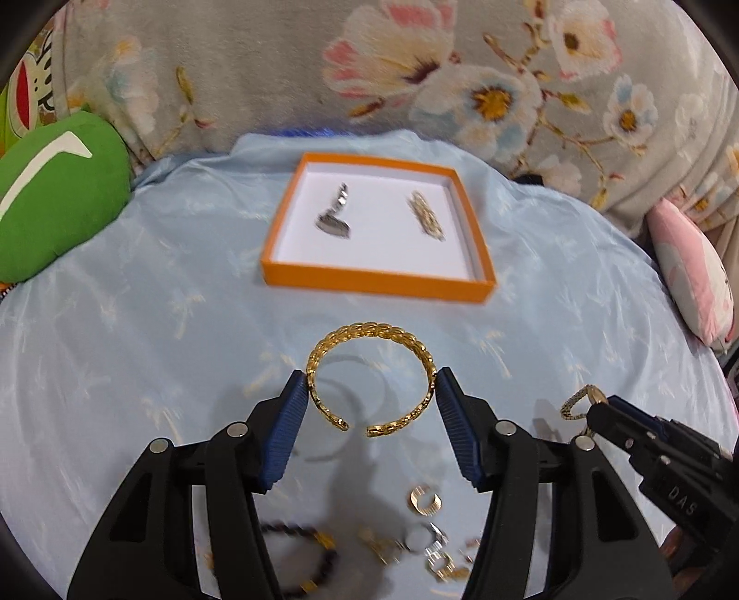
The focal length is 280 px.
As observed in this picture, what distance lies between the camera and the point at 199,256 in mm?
249

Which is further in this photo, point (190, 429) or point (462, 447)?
point (190, 429)

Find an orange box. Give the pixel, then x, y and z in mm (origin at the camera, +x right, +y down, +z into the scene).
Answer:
(377, 284), at (6, -13, 238)

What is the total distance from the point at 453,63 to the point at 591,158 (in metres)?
0.334

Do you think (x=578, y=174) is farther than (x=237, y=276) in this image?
Yes

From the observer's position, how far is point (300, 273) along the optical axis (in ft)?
0.752

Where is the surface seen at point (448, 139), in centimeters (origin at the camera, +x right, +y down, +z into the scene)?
(12.8, -26.2, 39.9)

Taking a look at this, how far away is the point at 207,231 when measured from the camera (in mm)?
278

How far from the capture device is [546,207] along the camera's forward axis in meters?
0.384

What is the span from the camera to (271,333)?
8.11 inches

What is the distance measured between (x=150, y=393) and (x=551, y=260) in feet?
1.513

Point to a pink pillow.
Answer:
[693, 272]

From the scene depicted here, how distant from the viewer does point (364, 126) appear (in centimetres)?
38.4

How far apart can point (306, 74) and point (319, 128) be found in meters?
0.095

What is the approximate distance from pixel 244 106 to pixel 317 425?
43.5cm

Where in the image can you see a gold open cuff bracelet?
(372, 374)

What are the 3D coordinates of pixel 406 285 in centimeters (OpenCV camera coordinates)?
(3.1, -1.2, 23.9)

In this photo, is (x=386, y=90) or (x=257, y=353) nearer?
(x=257, y=353)

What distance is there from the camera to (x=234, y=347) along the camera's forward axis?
7.55 inches

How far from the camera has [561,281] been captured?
30.8 centimetres

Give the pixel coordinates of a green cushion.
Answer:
[51,207]
